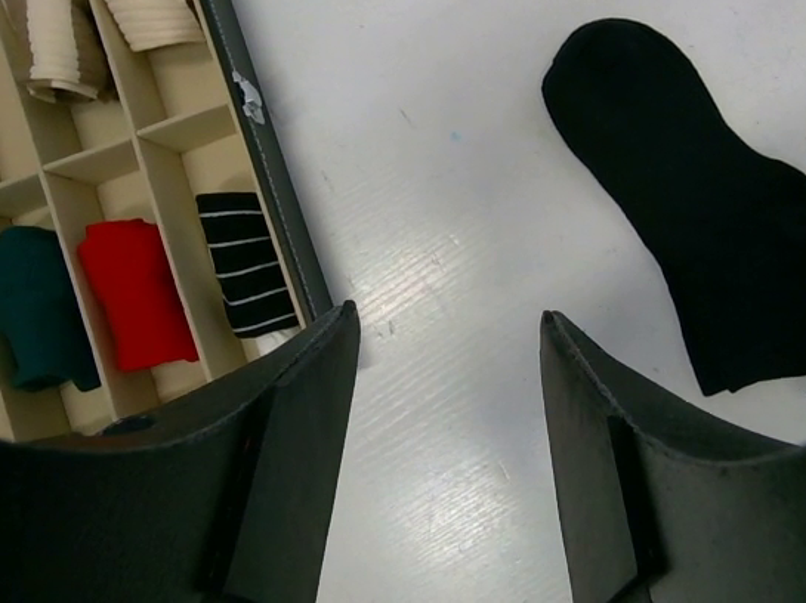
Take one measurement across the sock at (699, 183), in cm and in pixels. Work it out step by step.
Physical size: about 25.2 cm
Opposite edges: (609, 19), (805, 373)
Size in pixels = sqrt((805 - 609)^2 + (373 - 19)^2) = 405 px
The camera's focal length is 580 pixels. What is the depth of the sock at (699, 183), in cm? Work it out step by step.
Depth = focal length * physical size / size in pixels = 580 * 25.2 / 405 = 36.1 cm
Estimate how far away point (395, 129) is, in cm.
37.2
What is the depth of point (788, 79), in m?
0.364
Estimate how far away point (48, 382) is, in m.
0.331
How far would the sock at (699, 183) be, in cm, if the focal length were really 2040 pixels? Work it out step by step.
Depth = focal length * physical size / size in pixels = 2040 * 25.2 / 405 = 126.9 cm
